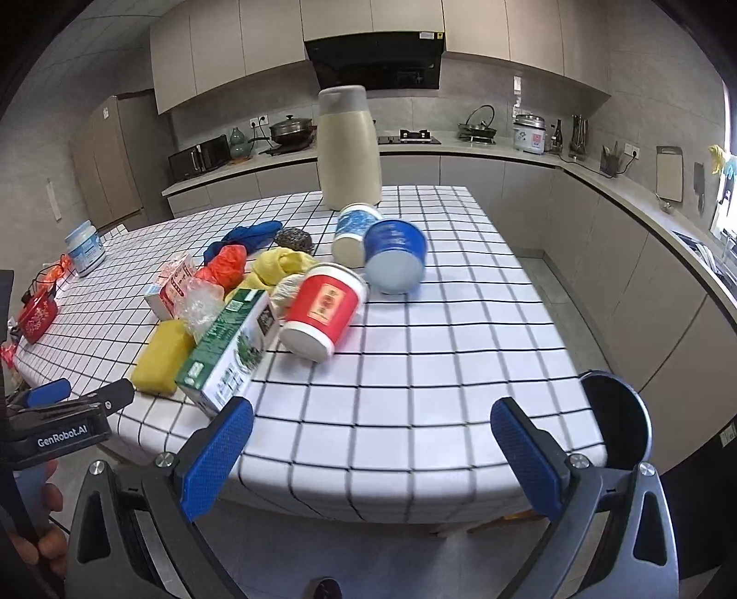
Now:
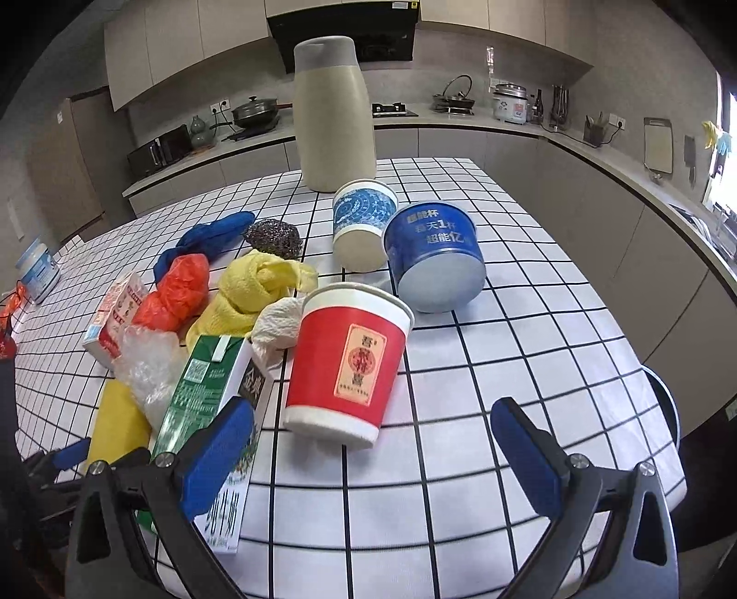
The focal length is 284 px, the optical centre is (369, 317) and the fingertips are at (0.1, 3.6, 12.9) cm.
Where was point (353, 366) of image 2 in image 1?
[321, 303]
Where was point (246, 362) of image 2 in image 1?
[264, 304]
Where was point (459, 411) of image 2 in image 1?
[392, 350]
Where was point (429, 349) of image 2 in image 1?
[382, 314]
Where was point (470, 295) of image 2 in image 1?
[413, 281]
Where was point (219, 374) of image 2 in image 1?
[248, 307]
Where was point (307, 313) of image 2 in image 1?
[304, 279]
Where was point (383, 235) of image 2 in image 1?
[362, 241]
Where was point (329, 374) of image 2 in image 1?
[307, 306]
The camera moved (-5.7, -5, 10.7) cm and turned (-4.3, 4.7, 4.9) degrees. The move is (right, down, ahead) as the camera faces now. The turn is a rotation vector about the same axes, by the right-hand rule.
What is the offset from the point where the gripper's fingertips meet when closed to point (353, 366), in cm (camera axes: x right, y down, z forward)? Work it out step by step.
Match in image 1: (321, 303)
Lens distortion: small
Without the rotation = (321, 303) rotated by (4.3, -4.7, -4.9) degrees = (294, 286)
Parallax in y = 286 − 366 = -80 px
Pixels from centre = 286 − 317 = -31 px
Depth = (focal length × move down − pixels from centre × move ahead) / parallax = (284 × (-5) − (-31) × 10.7) / (-80) = (-1420 − (-331.7)) / (-80) = -1088.3 / (-80) = 13.6 cm
Right of the camera = (x − centre x) × depth / focal length = (353 − 369) × 13.6 / 284 = -0.8 cm
Down from the camera = (y − centre y) × depth / focal length = (366 − 317) × 13.6 / 284 = 2.3 cm
From the fingertips = (right, down, depth) − fingertips = (-0.8, 2.3, 13.6) − (0.1, 3.6, 12.9) = (-0.9, -1.3, 0.7) cm
If I closed now, would that point be between the fingertips? maybe
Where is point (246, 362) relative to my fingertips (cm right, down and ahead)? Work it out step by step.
Match in image 1: (264, 304)
Lens distortion: small
Without the rotation = (264, 304) rotated by (4.3, -4.7, -4.9) degrees = (234, 292)
Parallax in y = 292 − 362 = -70 px
Pixels from centre = 292 − 317 = -25 px
Depth = (focal length × move down − pixels from centre × move ahead) / parallax = (284 × (-5) − (-25) × 10.7) / (-70) = (-1420 − (-267.5)) / (-70) = -1152.5 / (-70) = 16.5 cm
Right of the camera ≈ -7.7 cm
Down from the camera ≈ 2.8 cm
From the fingertips = (right, down, depth) − fingertips = (-7.7, 2.8, 16.5) − (0.1, 3.6, 12.9) = (-7.8, -0.8, 3.6) cm
If I closed now, would that point be between the fingertips? no
